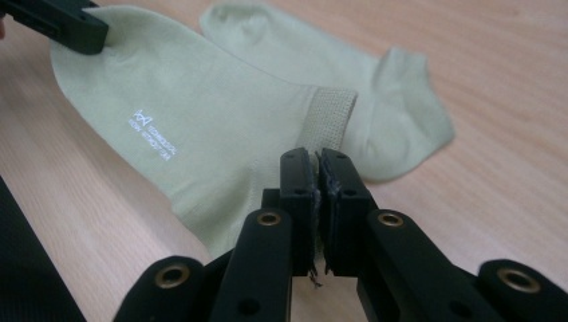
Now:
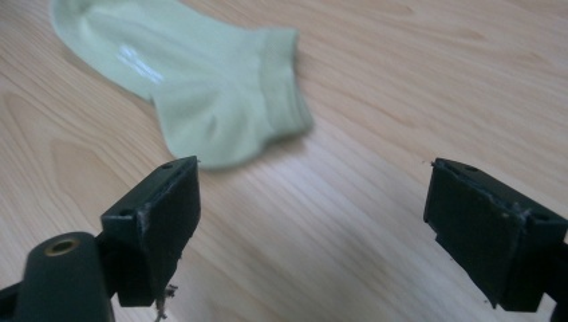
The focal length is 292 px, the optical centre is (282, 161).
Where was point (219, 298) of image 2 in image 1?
hidden
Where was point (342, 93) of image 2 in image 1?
[461, 90]
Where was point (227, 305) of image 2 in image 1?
hidden
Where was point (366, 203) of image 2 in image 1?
[494, 184]
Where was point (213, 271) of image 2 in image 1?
hidden
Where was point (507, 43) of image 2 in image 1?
out of view
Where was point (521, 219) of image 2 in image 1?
on the gripper
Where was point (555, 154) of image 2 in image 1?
out of view
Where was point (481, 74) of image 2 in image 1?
out of view
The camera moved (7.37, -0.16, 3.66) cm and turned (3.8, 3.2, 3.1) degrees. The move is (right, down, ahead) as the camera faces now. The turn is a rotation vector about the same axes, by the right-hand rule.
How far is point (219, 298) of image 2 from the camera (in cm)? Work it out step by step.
In image 1: hidden, so can't triangulate
Estimated depth: about 11.6 cm
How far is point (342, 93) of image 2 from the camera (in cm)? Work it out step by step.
In image 1: (461, 90)
Lens distortion: small
Without the rotation = (461, 90) rotated by (-3.8, -3.2, -3.1) degrees = (434, 103)
Parallax in x = 434 - 342 = 92 px
Pixels from centre = 434 - 282 = 152 px
Depth = (focal length * move right - pixels from centre * move ahead) / parallax = (292 * 7.37 - 152 * 3.66) / 92 = (2152.04 - 556.32) / 92 = 1595.72 / 92 = 17.3 cm
